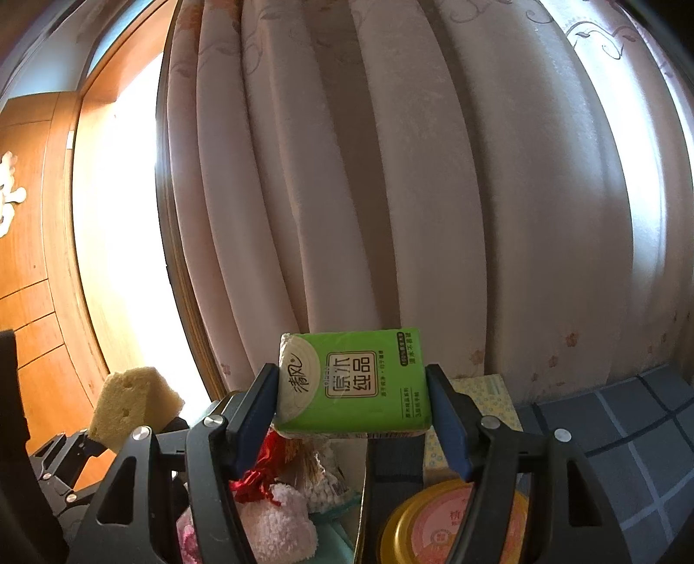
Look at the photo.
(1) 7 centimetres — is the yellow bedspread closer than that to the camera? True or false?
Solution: I can't see the yellow bedspread here.
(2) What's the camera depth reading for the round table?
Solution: I don't see a round table.
(3) Distance of the green tissue pack from the lens?
Solution: 10.6 centimetres
